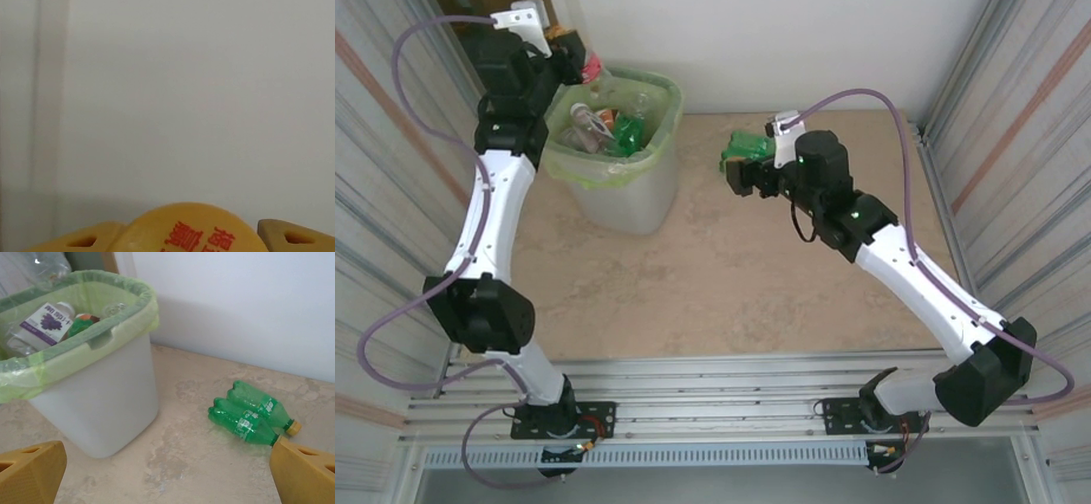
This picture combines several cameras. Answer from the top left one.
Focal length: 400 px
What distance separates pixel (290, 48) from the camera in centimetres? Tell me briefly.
I'd estimate 41.5 centimetres.
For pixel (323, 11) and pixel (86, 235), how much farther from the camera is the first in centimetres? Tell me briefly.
31.3 centimetres more distance.
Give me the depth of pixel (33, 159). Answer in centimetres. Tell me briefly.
It's 46.3 centimetres away.
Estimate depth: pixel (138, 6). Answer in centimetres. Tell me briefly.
Maybe 37.8 centimetres.
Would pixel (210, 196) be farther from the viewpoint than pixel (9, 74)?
Yes
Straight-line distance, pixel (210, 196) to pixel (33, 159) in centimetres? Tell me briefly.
Estimated: 22.2 centimetres.
